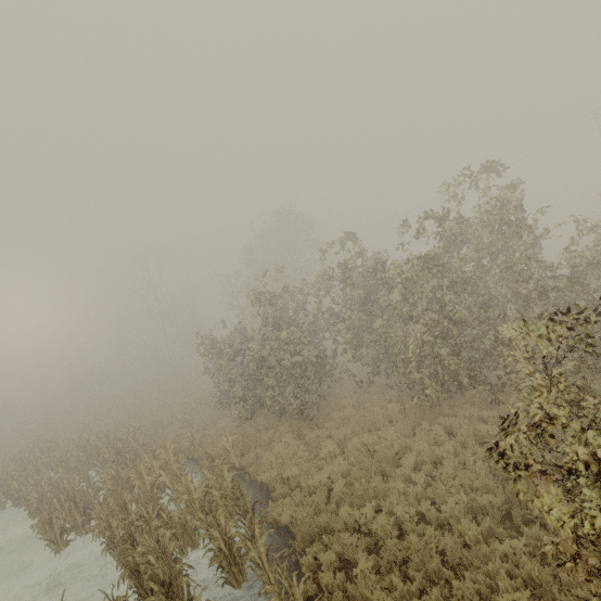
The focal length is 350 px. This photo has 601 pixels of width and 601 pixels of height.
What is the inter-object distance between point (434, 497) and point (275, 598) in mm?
4552

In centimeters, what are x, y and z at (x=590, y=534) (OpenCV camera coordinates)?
(281, 228, 351)

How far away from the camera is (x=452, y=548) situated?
6778 mm

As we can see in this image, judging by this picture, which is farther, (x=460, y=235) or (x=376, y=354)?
(x=376, y=354)

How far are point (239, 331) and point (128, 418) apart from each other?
39.7ft

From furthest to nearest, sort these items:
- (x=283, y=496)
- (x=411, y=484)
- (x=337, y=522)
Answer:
(x=283, y=496)
(x=411, y=484)
(x=337, y=522)

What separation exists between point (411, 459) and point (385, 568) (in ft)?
11.7

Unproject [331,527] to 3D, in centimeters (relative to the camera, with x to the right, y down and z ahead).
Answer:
(73, 551, 843)

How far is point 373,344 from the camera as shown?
1482 cm

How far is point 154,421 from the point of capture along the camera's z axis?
905 inches

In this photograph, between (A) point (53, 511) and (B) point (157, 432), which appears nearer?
(A) point (53, 511)

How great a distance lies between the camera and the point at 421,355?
39.0 ft

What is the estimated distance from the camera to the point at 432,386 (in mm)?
11274

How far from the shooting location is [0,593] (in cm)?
1091

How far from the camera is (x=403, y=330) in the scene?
41.3 ft

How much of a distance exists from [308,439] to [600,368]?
27.1 ft

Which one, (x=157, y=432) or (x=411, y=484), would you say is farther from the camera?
(x=157, y=432)

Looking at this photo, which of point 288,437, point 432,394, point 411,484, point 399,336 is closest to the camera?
point 411,484

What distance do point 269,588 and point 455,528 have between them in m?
3.85

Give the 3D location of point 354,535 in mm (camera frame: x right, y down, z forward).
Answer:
(1129, 5022, 7467)

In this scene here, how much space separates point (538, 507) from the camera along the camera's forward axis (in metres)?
3.58

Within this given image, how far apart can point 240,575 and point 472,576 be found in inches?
190
